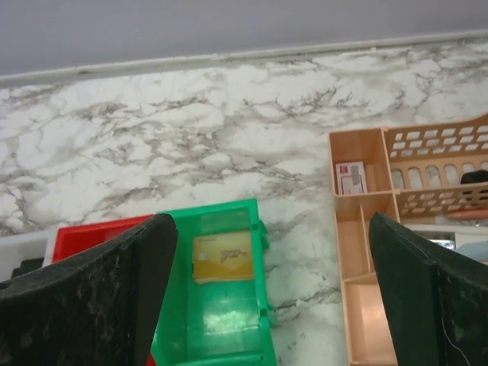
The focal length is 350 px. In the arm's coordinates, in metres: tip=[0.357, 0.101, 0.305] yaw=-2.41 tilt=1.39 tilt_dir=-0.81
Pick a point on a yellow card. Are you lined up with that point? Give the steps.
Yellow card: pixel (223, 257)
Spot straight below the gripper: (314, 315)
Error right in the image ≈ -0.109 m
Error up in the image ≈ 0.068 m
Image right, in the arm's axes = (cos(yaw), sin(yaw)) = (cos(-2.41), sin(-2.41)) = (-0.744, -0.668)
Image up, in the arm's axes = (-sin(yaw), cos(yaw)) = (0.668, -0.744)
Move = error right × image right + error up × image up = -0.109 × (-0.744, -0.668) + 0.068 × (0.668, -0.744) = (0.127, 0.022) m
New position = tip + move = (0.357, 0.101) + (0.127, 0.022) = (0.484, 0.123) m
Length of the move = √(0.127² + 0.022²) = 0.129 m
Lined up (within 0.02 m)? 0.129 ≥ 0.02, so no
